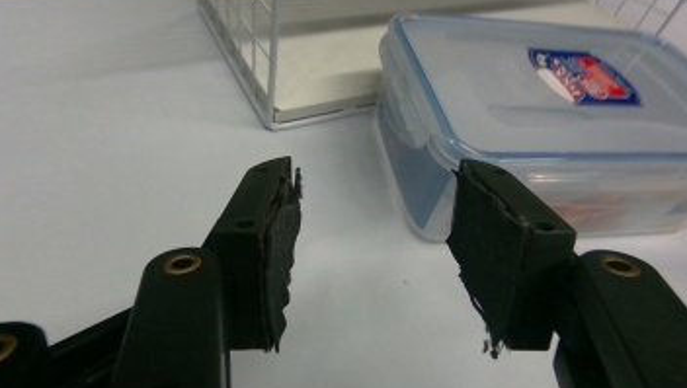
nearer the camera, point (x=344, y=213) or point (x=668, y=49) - point (x=344, y=213)
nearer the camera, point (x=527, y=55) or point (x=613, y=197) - point (x=613, y=197)
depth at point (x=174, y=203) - 21.1 centimeters
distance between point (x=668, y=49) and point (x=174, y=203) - 30.9 centimeters
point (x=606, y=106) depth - 21.1 centimeters
